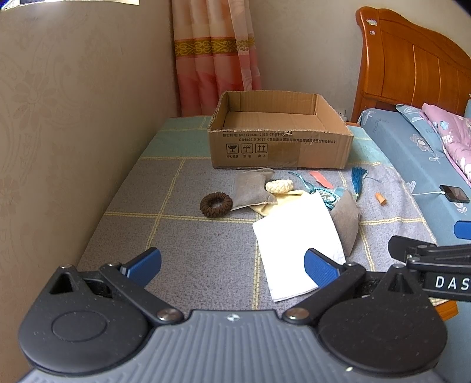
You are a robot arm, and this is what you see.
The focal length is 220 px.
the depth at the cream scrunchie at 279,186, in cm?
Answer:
30.0 cm.
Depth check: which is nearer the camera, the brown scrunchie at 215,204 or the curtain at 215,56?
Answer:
The brown scrunchie is closest.
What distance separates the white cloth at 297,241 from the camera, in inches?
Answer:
The depth is 9.7 in.
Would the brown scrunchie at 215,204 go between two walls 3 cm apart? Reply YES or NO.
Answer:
NO
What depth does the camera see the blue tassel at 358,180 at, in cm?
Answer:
It's about 34.7 cm away.
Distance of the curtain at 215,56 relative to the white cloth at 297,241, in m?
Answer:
About 0.723 m.
